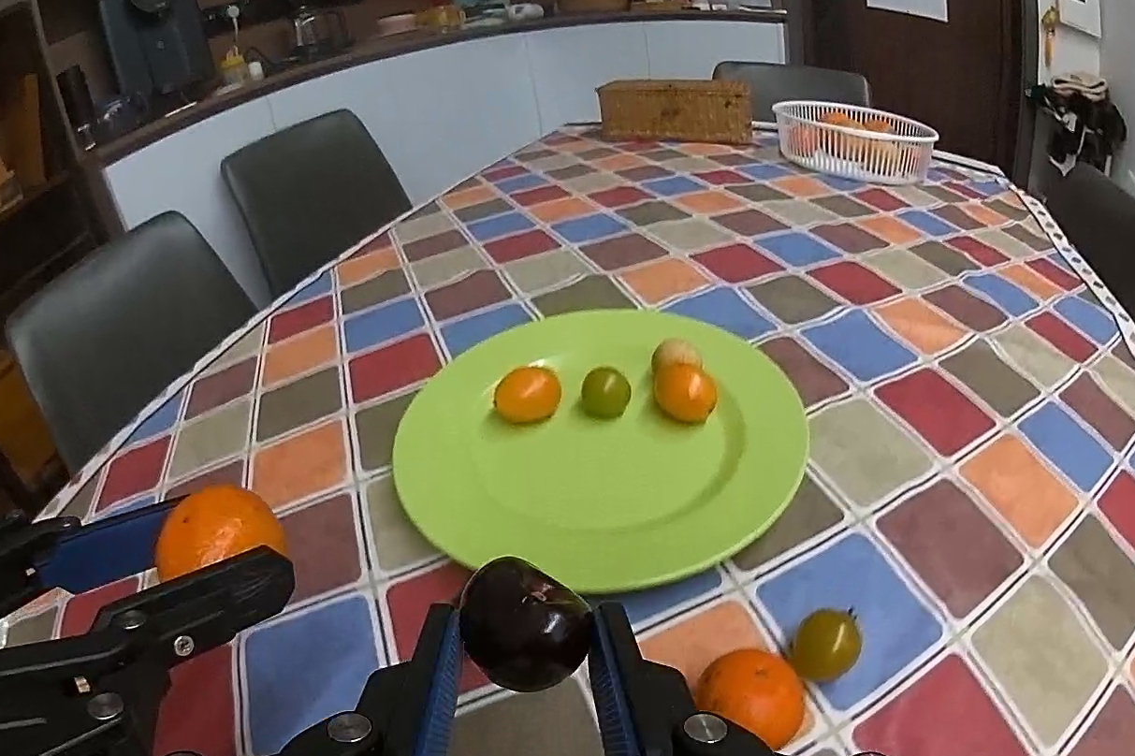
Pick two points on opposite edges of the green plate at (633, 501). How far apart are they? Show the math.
Actual span ≈ 21.4 cm
Edge pixels: (393, 452), (807, 452)
Span in the image = 807 - 393 = 414 px
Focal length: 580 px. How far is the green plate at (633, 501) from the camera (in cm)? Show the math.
Distance = focal length × actual span / span in the image = 580 × 21.4 / 414 = 30.0 cm
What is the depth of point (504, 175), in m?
0.77
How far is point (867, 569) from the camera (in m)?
0.23
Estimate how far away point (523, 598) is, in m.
0.12
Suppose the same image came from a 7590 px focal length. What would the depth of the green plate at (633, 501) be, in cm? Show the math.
Distance = focal length × actual span / span in the image = 7590 × 21.4 / 414 = 392.3 cm
